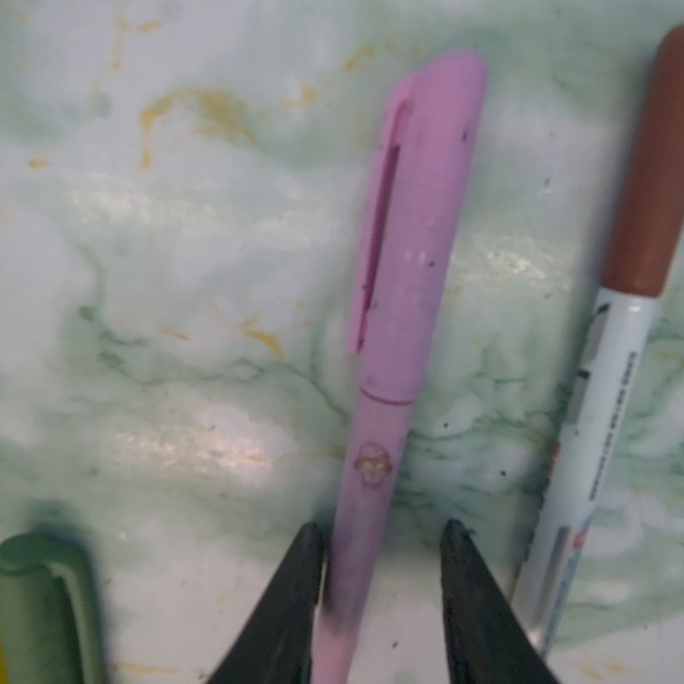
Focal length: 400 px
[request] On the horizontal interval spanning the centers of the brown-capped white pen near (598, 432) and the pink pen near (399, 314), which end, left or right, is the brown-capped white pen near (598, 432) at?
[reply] right
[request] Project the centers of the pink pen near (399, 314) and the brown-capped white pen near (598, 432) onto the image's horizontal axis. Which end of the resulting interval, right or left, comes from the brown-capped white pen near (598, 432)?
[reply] right
